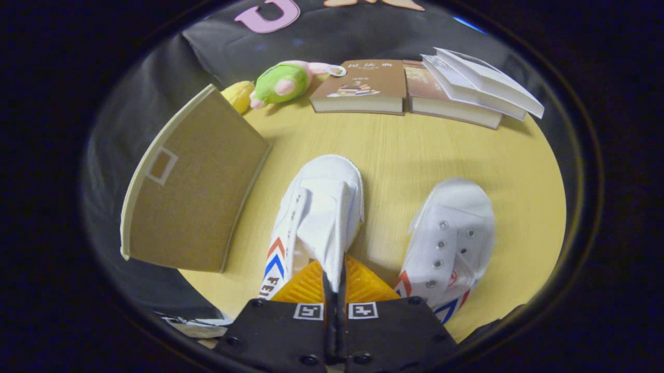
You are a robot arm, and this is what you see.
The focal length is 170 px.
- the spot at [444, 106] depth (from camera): 19 centimeters.
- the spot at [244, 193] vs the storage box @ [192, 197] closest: The storage box @ [192, 197].
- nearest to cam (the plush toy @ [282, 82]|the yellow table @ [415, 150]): The yellow table.
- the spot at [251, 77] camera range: 57 centimeters.
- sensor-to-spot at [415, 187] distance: 18 centimeters.
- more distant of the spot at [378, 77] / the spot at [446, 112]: The spot at [378, 77].
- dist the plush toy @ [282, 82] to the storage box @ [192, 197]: 29 centimeters.
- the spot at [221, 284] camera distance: 20 centimeters.
